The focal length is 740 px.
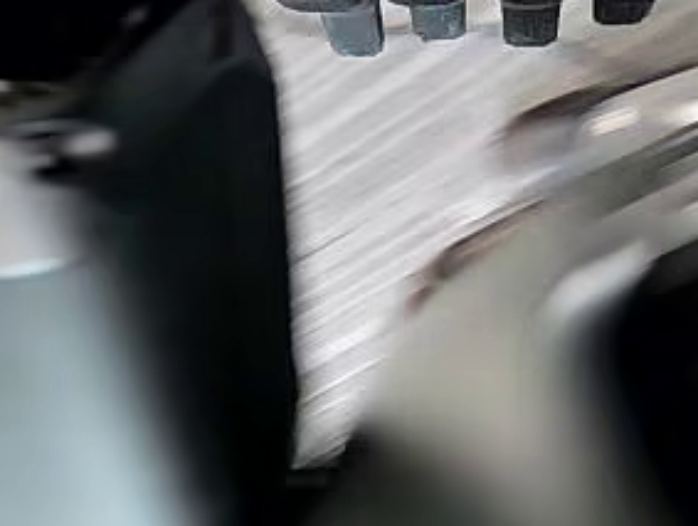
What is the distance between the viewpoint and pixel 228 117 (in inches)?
2.29

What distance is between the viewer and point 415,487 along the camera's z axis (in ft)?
0.25

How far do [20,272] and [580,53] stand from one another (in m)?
0.59

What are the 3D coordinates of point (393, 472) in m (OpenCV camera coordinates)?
(0.005, 0.021, 0.079)

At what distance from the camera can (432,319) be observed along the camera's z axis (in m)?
0.12

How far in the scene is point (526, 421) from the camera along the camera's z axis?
0.09 metres

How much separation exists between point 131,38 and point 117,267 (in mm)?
15

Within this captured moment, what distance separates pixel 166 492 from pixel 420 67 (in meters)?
0.58

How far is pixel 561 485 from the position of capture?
2.78 inches

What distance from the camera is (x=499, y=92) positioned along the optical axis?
0.60 m

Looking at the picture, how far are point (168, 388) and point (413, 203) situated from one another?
586 mm

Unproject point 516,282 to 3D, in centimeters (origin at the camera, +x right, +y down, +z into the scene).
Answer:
(2.9, 0.4, 13.0)

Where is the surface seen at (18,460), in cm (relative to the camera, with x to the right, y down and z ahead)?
(-2.4, 1.4, 6.1)

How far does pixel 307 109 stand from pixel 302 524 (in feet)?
1.91

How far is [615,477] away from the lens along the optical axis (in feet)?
0.29

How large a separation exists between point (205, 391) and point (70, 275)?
1.5 cm

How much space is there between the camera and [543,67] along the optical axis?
23.11 inches

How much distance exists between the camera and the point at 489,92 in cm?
60.2
